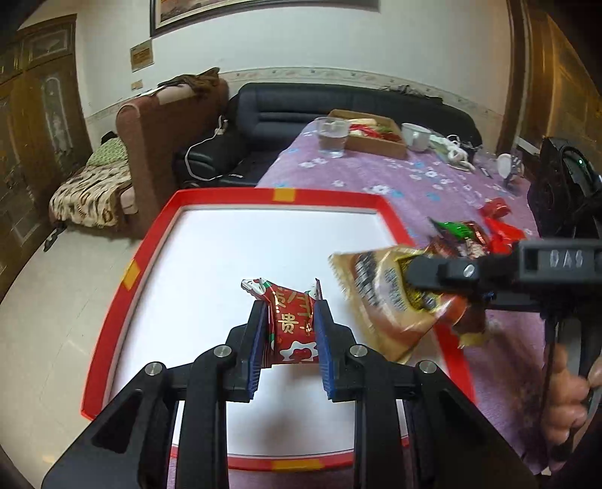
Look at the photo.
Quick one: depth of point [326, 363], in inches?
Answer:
About 2.9 in.
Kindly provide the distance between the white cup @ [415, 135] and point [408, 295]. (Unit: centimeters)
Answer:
Estimated: 53.7 cm.
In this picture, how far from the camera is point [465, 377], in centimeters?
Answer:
I'd estimate 11.0 cm.
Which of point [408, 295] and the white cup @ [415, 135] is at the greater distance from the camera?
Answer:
the white cup @ [415, 135]
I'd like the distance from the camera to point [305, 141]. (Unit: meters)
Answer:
I'd estimate 0.488 m.
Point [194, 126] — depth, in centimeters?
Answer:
Roughly 118.5 cm.
